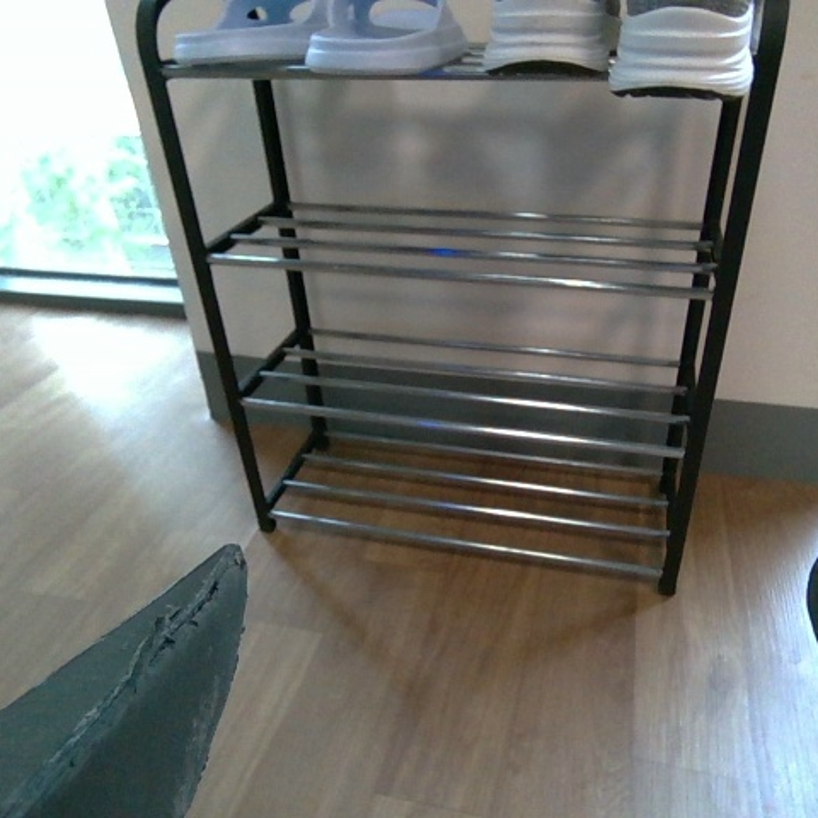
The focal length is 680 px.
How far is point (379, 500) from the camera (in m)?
0.92
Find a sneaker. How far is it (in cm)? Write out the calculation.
Pixel: (553, 34)
Edges: (491, 36), (607, 36)
Apparent span = 607 - 491 = 116 px
True span ~ 8.4 cm
Depth = focal length * true span / apparent span = 680 * 8.4 / 116 = 49.2 cm
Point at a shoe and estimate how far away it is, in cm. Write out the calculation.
Pixel: (679, 43)
Edges: (619, 48), (750, 48)
Apparent span = 750 - 619 = 131 px
True span ~ 8.3 cm
Depth = focal length * true span / apparent span = 680 * 8.3 / 131 = 43.1 cm
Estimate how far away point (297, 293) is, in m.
0.92
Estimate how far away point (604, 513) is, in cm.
89.4
